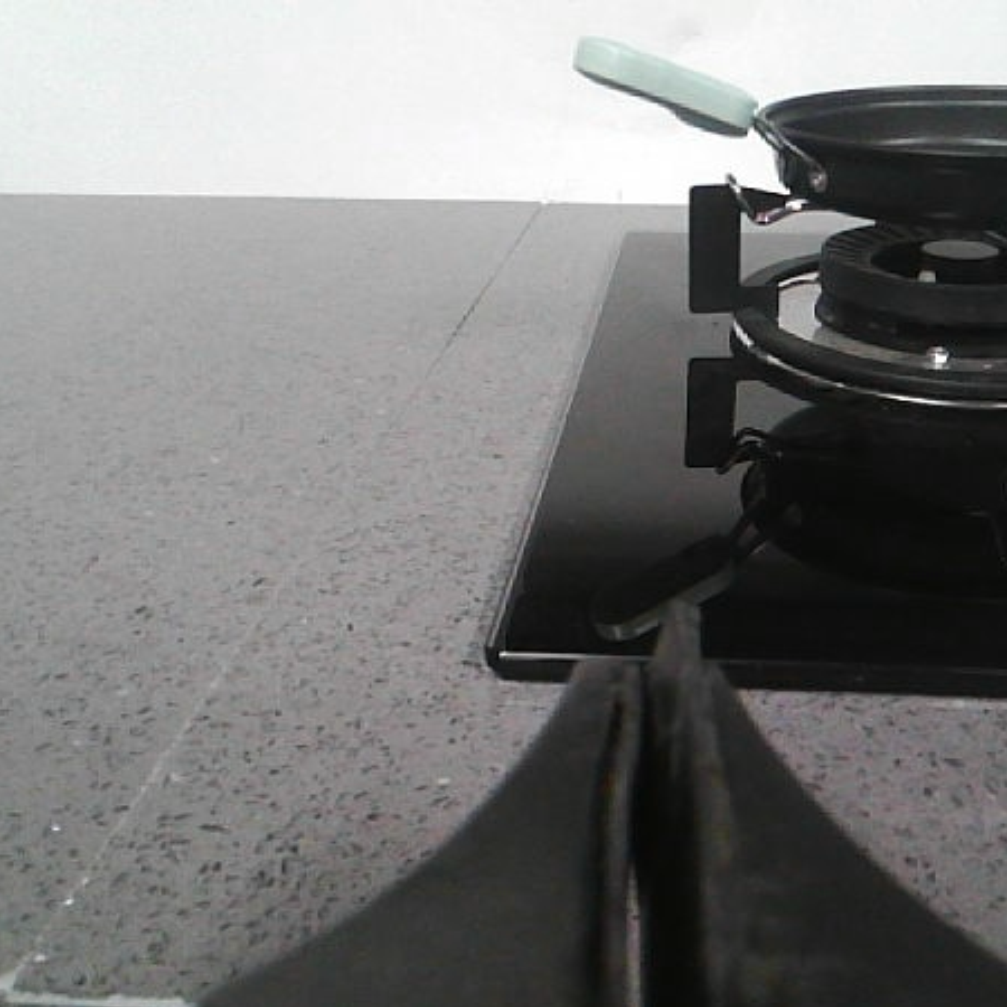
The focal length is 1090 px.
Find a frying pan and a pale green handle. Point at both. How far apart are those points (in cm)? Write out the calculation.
Frying pan: pixel (983, 157), depth ≈ 34.1 cm
Pale green handle: pixel (706, 101), depth ≈ 37.2 cm
Difference in the image plane ≈ 8.9 cm
Depth difference = 37.2 − 34.1 = 3.1 cm
Total distance = √(difference in the image plane² + depth difference²) = √(8.9² + 3.1²) = 9.4 cm
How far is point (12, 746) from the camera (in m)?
0.227
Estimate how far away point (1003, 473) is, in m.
0.337
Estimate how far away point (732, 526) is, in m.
0.307
